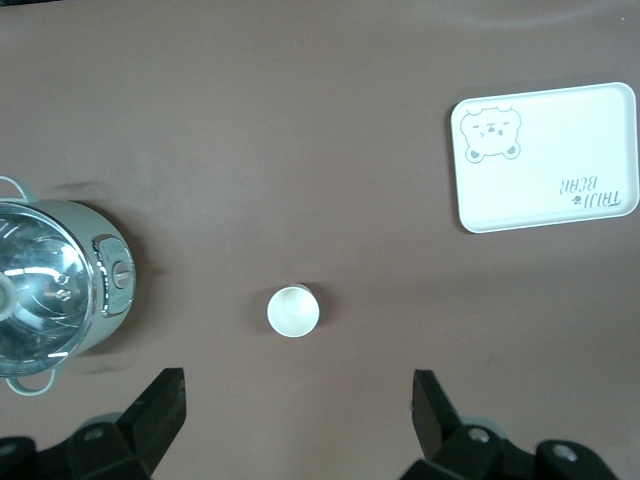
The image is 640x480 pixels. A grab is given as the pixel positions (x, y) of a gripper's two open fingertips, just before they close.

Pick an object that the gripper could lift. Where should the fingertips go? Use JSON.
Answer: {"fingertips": [[266, 300], [321, 314]]}

